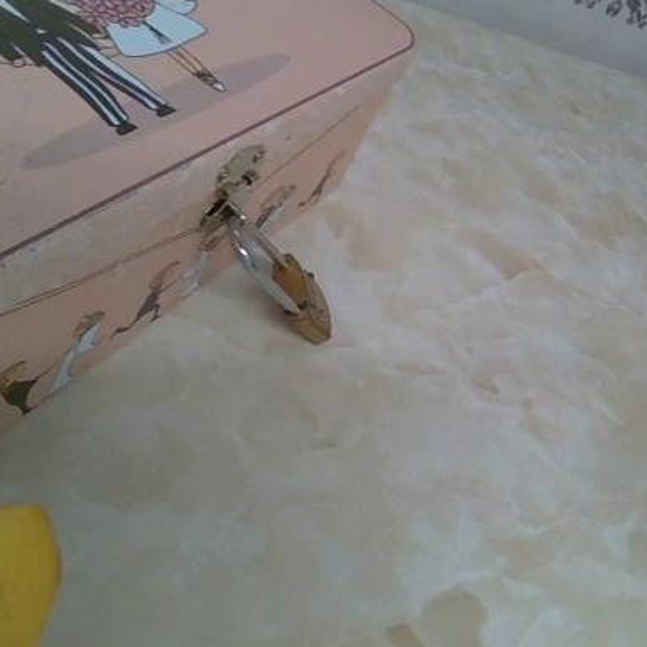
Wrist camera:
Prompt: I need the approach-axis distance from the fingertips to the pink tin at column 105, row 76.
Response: 127 millimetres ahead.

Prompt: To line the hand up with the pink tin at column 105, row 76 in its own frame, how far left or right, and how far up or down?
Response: Move 80 millimetres to the left and 47 millimetres up.

